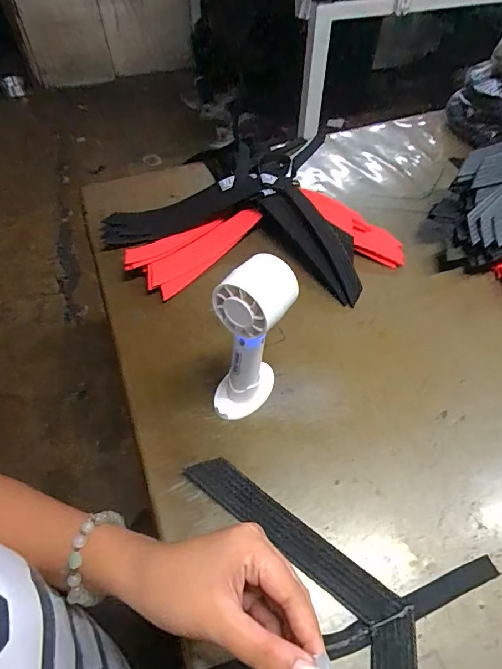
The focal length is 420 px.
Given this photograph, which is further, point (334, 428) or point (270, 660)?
point (334, 428)

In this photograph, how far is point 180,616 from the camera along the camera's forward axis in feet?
0.779

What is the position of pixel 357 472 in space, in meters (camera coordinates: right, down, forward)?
(0.096, 0.124, 0.378)

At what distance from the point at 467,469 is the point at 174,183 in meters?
0.549

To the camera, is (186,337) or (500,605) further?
(186,337)

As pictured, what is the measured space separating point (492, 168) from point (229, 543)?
50.7 cm

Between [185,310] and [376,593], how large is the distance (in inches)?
13.21

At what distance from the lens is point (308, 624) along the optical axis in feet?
0.751

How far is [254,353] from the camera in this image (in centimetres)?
36.4

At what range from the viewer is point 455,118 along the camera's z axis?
0.713 m

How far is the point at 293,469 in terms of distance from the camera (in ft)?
1.255

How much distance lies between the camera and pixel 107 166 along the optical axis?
0.610 metres

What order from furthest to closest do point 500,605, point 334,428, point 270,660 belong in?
point 334,428, point 500,605, point 270,660

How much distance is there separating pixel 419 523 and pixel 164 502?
0.218 metres

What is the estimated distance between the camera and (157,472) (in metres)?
0.384

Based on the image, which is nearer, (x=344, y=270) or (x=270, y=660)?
(x=270, y=660)

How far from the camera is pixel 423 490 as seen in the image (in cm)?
36.9

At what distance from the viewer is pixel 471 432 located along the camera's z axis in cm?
40.4

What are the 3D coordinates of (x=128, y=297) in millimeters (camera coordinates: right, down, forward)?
(-149, -45, 511)

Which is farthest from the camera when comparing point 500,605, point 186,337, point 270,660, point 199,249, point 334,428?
point 199,249

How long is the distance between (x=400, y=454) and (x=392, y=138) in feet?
1.818

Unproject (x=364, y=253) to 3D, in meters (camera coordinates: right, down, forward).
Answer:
(0.144, -0.103, 0.534)

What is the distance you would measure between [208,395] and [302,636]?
0.774 ft
